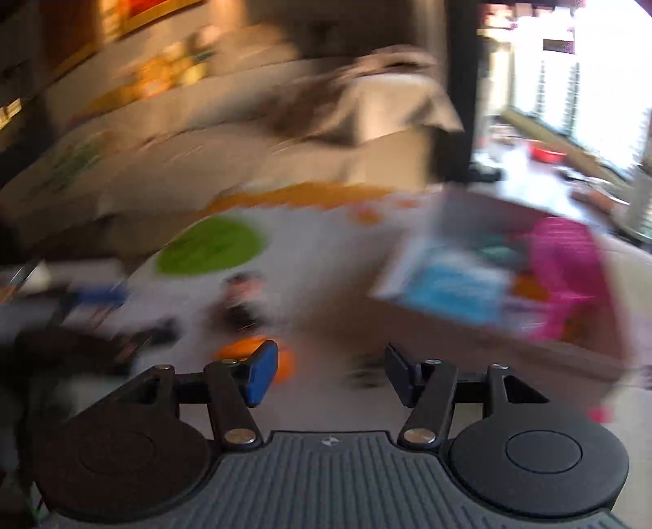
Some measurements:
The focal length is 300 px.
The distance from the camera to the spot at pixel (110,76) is 1.190 m.
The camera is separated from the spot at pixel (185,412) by 0.195 m.
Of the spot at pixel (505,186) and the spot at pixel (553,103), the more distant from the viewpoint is the spot at pixel (553,103).
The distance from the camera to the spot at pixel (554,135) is 2.029 m.
